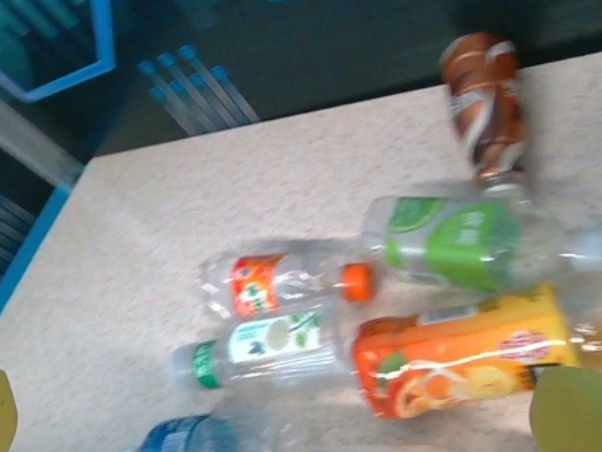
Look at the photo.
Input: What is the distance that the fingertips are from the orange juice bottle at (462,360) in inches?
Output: The distance from the fingertips to the orange juice bottle at (462,360) is 9.5 inches.
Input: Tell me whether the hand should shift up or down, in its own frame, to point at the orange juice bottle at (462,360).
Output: In the end effector's frame, the vertical direction toward the orange juice bottle at (462,360) is down.
